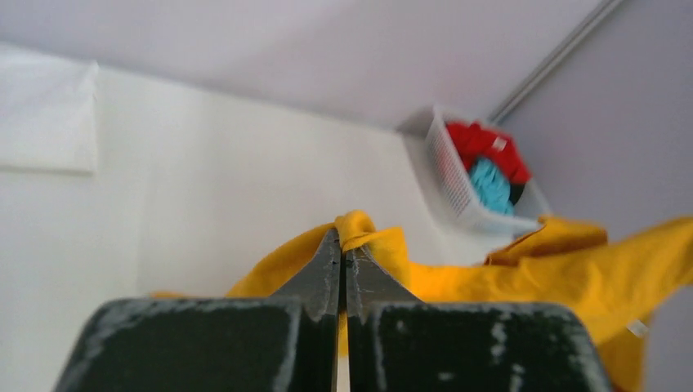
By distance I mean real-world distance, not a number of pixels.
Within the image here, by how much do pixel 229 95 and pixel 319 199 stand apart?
0.29 meters

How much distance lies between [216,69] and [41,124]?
0.992 ft

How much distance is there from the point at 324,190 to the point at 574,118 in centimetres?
63.5

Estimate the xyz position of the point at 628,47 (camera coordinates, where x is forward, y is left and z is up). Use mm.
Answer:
(754, -607, 322)

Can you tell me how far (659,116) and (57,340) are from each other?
1035 millimetres

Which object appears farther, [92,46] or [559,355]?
[92,46]

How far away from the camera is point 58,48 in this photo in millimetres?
576

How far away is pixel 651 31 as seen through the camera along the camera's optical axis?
72.3cm

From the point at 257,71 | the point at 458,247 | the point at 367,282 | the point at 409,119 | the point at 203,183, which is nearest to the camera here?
the point at 367,282

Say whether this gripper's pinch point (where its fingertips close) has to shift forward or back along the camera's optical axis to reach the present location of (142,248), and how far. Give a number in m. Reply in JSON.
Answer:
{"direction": "forward", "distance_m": 0.306}

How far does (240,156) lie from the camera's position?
0.63m

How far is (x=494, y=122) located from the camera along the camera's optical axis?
100.8cm

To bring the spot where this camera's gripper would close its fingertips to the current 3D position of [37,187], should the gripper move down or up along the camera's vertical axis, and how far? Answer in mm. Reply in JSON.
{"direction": "up", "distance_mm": 30}

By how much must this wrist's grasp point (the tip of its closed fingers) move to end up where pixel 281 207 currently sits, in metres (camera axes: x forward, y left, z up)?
(0.455, 0.114, 0.001)

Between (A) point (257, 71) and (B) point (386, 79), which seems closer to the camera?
(A) point (257, 71)

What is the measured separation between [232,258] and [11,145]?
30.3cm

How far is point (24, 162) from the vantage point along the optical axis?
1.436 feet

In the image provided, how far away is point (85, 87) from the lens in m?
0.53

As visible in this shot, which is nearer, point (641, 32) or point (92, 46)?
point (92, 46)

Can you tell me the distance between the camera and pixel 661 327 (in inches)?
26.16

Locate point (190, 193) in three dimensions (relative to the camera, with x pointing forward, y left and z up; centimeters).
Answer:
(53.5, 24.3, 0.4)

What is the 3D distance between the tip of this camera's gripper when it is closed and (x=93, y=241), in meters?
0.43

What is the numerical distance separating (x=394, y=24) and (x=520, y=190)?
50.7cm

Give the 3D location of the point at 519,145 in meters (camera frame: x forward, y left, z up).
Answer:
(0.951, -0.463, 0.137)

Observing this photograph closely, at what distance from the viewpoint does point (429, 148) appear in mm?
917

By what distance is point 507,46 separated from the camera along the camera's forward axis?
0.81 m

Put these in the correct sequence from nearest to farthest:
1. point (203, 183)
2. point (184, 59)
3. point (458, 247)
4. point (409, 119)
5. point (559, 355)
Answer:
point (559, 355), point (203, 183), point (184, 59), point (458, 247), point (409, 119)
